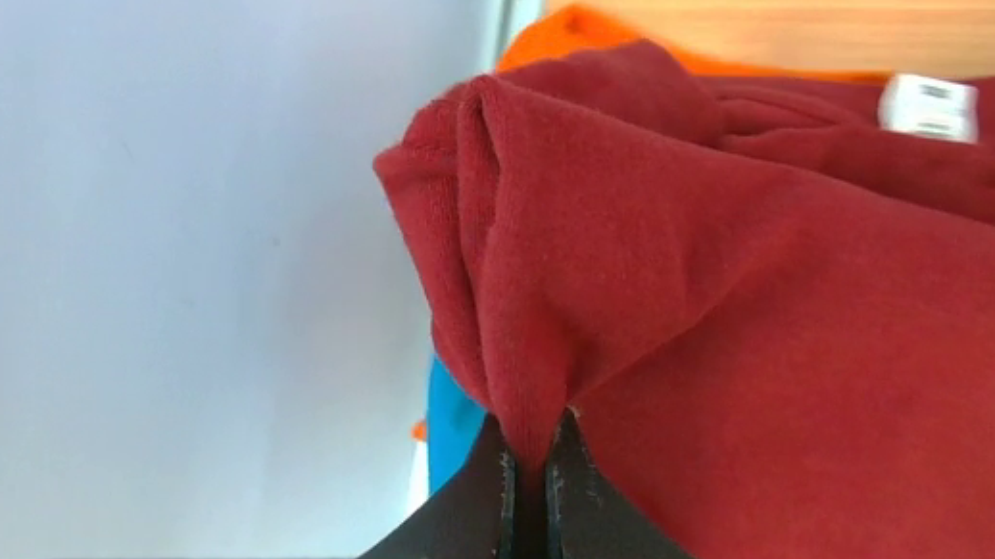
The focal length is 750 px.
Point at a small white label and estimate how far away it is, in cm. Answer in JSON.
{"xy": [924, 106], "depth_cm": 26.2}
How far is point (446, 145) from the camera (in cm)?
13.7
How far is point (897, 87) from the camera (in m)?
0.267
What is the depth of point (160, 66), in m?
0.242
